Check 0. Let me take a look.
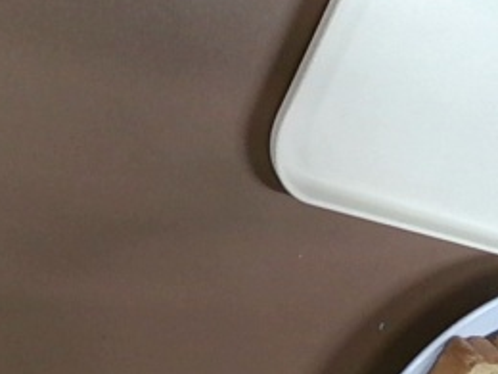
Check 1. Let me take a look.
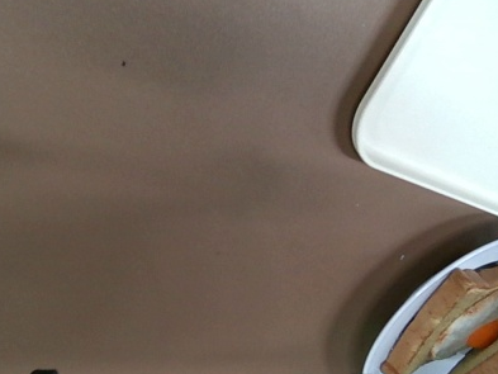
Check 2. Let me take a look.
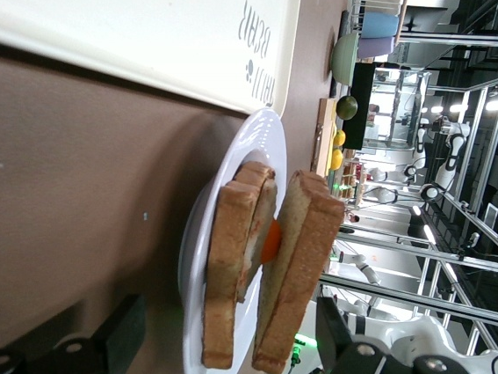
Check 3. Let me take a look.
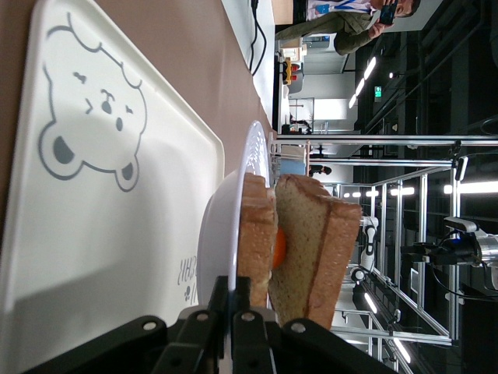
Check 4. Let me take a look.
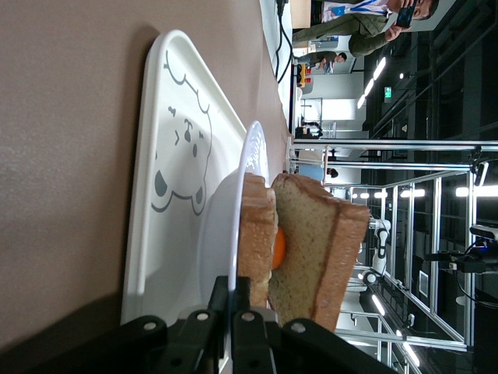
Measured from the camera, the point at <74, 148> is 120 mm away.
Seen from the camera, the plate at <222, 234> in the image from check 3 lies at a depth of 161 mm.
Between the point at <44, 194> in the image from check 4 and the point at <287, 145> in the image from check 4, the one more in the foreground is the point at <44, 194> in the image from check 4.
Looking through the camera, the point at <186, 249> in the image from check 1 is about 306 mm away.
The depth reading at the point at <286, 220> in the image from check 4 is 216 mm.
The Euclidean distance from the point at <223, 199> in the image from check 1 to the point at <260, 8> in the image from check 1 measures 110 mm.
